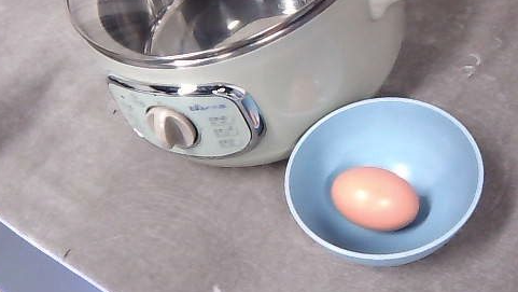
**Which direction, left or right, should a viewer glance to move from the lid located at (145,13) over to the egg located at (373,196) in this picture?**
Right.

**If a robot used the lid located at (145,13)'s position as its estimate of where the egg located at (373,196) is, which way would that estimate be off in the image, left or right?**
Left.

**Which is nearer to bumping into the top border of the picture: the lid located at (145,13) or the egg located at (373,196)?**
The lid.

